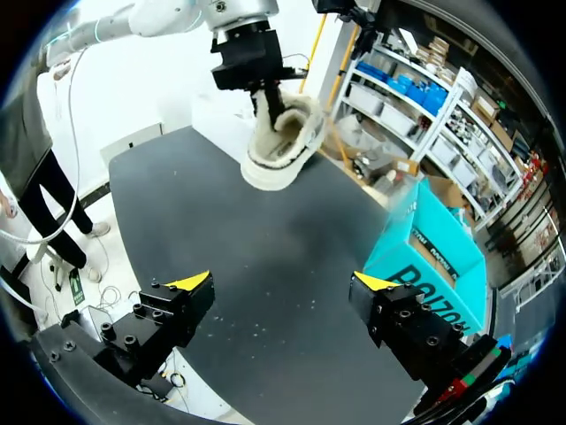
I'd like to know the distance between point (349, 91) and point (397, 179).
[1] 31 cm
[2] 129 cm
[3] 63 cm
2

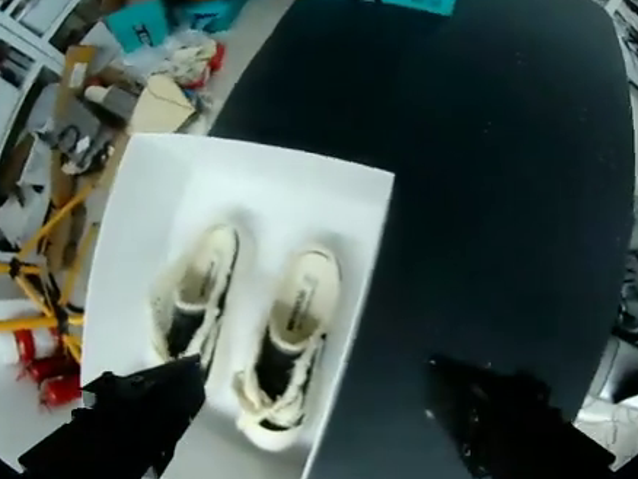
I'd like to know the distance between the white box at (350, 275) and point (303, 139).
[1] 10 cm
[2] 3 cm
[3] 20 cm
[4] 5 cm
3

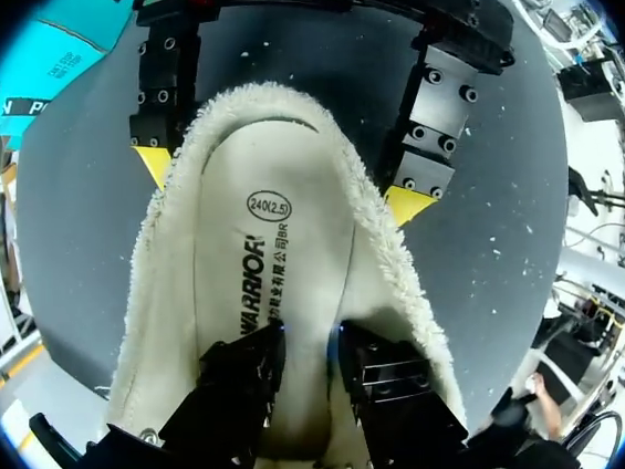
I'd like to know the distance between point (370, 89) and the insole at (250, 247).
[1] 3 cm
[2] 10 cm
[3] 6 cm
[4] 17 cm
2

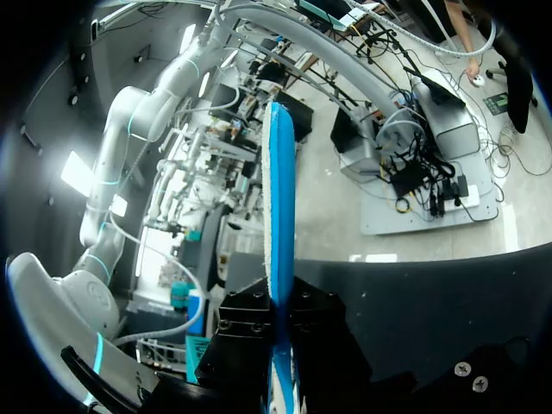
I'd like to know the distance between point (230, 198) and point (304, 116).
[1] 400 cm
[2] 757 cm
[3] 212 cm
3

